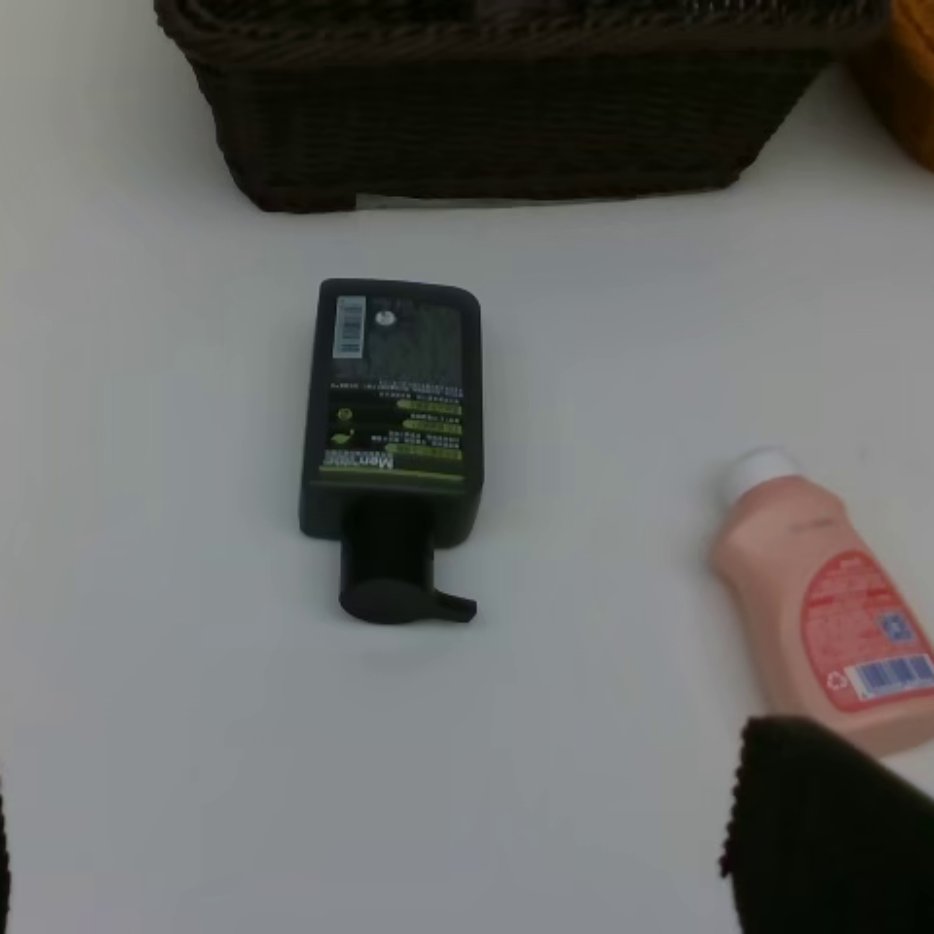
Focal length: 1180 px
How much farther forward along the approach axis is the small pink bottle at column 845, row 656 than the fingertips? ~220mm
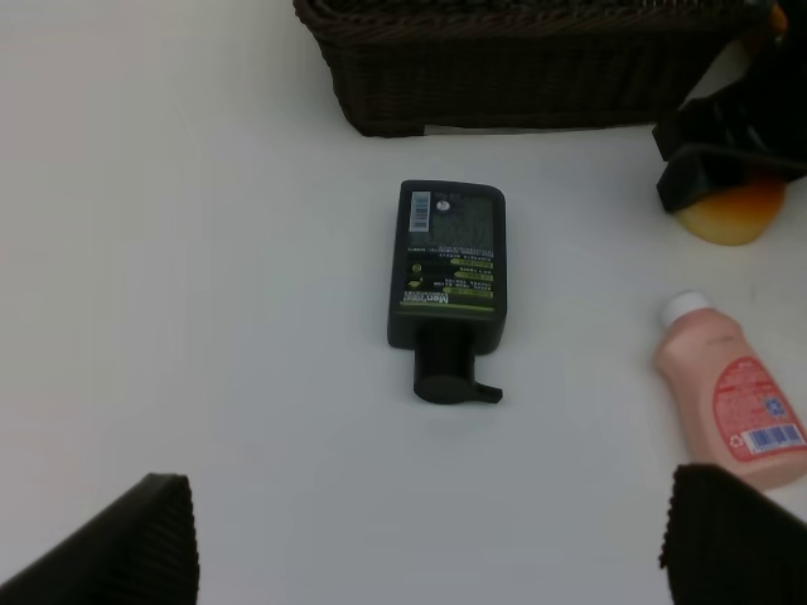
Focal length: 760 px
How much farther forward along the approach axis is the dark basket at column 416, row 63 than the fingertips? ~388mm
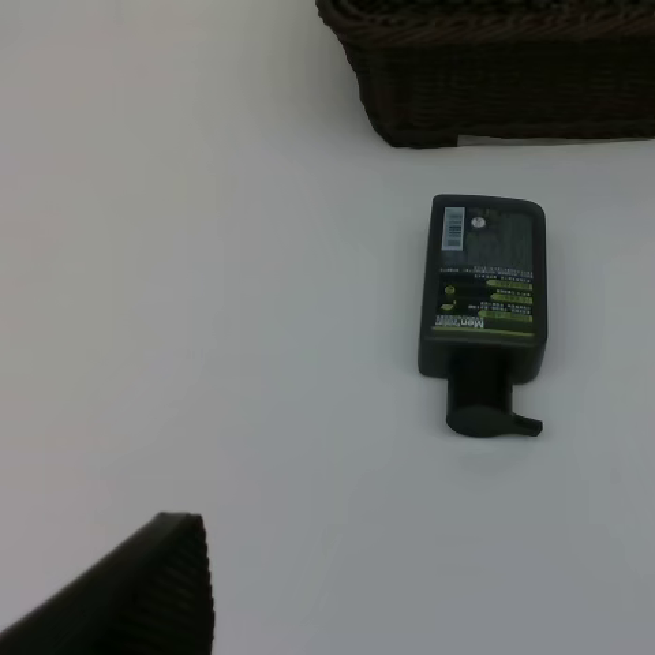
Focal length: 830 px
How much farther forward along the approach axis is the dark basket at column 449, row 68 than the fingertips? ~388mm
